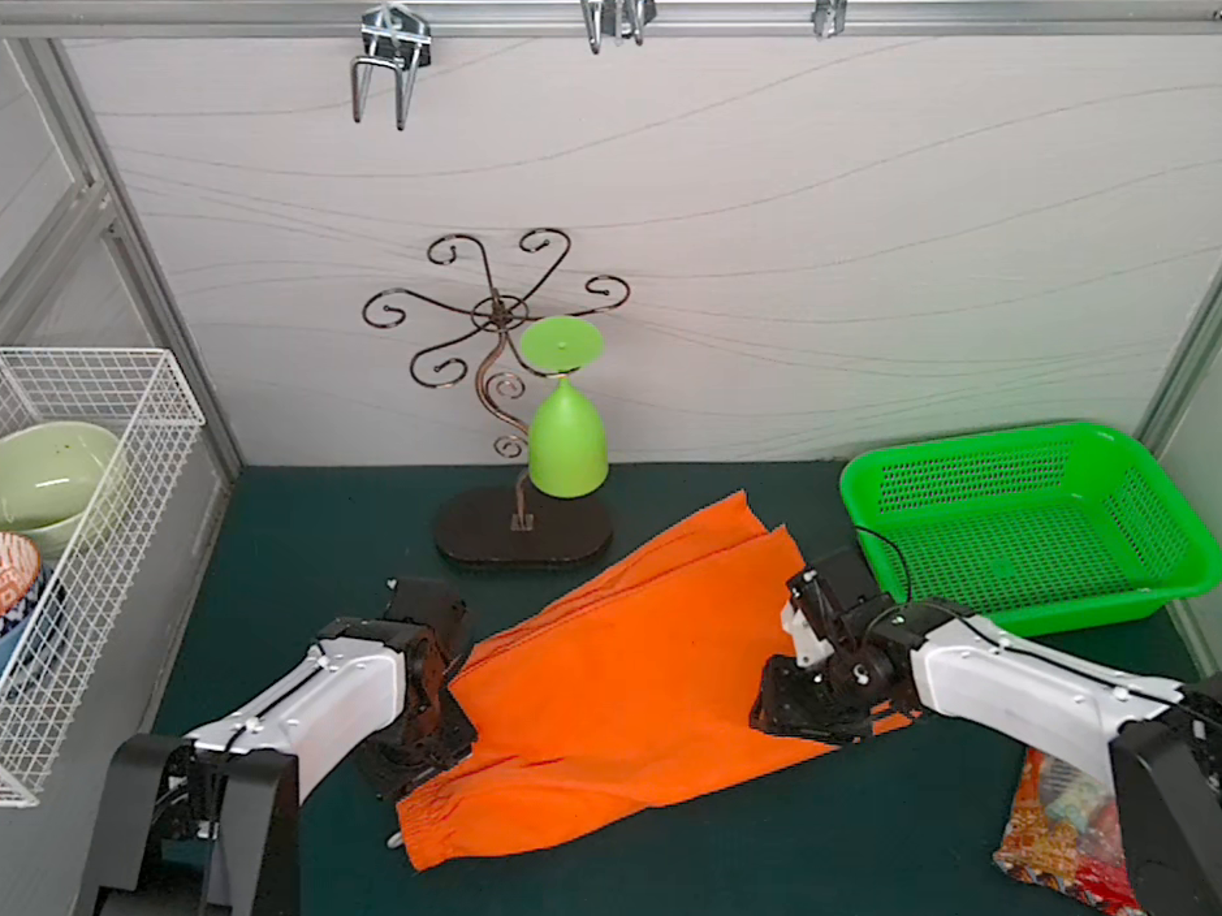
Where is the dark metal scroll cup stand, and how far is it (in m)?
(523, 526), 1.150 m
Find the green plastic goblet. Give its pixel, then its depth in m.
(569, 456), 0.940 m
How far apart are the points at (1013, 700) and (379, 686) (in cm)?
42.1
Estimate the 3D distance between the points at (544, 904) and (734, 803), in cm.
20.4
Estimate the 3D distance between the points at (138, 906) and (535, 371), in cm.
53.1
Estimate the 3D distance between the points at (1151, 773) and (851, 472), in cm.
64.6
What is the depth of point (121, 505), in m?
0.70
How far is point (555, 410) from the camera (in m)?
0.92
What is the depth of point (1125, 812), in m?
0.52
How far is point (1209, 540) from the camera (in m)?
1.06
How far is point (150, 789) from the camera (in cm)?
48.2
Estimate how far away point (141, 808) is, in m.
0.48
